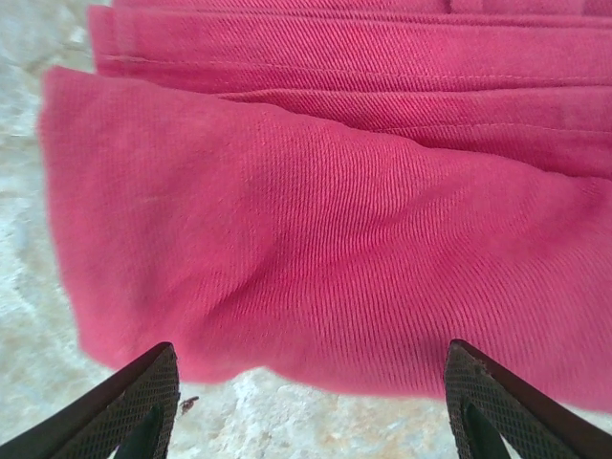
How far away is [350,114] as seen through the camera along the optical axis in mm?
135

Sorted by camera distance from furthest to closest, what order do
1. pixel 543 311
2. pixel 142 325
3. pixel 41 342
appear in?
pixel 41 342, pixel 142 325, pixel 543 311

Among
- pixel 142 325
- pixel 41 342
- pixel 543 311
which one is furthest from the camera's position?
pixel 41 342

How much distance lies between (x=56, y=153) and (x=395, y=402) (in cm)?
20.5

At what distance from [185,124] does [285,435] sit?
19.9 centimetres

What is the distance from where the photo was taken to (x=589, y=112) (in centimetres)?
13.0

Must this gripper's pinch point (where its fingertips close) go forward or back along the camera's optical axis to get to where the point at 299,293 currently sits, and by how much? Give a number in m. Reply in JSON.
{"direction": "forward", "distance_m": 0.020}

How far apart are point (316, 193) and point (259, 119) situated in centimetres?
3.1

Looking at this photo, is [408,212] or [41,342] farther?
[41,342]

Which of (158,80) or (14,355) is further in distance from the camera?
(14,355)

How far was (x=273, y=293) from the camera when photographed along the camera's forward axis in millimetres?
118

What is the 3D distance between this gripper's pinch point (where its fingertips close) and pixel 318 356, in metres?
0.02

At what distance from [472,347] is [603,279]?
58 mm

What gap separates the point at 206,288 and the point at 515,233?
100 millimetres

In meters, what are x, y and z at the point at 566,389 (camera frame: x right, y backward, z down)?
(0.075, -0.106, 0.045)

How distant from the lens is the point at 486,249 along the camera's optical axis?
0.11 metres

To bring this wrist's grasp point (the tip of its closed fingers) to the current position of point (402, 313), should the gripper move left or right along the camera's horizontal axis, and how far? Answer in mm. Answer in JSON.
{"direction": "right", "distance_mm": 27}

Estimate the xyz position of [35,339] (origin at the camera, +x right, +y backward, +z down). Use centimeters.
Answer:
(-16.1, -22.1, 6.4)

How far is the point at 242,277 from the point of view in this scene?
4.77 inches

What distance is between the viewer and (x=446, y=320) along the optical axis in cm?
10.6

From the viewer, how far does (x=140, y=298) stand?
0.413ft

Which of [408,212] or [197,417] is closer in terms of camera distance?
[408,212]

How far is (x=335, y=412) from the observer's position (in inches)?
8.71

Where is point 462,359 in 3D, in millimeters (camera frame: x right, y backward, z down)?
(35, -83, 28)

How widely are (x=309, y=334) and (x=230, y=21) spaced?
0.11 metres

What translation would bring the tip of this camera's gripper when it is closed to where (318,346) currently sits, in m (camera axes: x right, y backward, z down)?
(0.003, -0.015, 0.001)

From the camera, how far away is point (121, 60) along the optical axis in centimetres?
13.5
